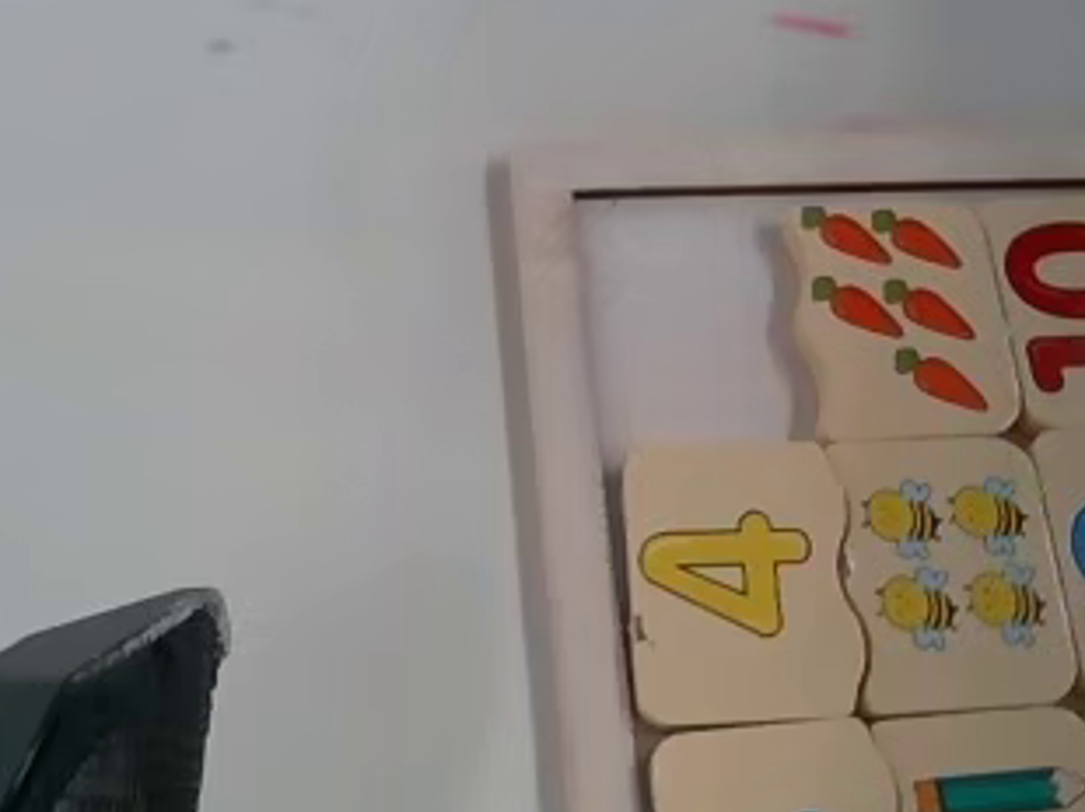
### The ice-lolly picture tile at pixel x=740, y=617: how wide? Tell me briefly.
Somewhere near 3 centimeters.

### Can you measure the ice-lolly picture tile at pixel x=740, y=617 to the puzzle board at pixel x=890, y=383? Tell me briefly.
Around 4 centimeters, point to point.

